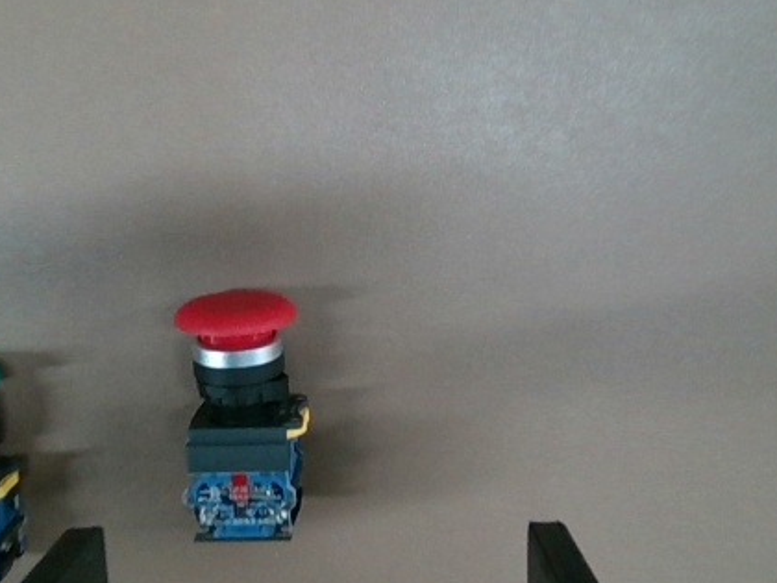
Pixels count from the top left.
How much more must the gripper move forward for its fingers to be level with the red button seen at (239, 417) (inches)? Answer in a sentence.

For the fingertips to be even with the red button seen at (239, 417), the arm must advance 2.7 inches.

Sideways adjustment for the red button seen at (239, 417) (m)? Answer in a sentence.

The horizontal offset in the image from the tool tip to the red button seen at (239, 417) is 0.029 meters to the left.

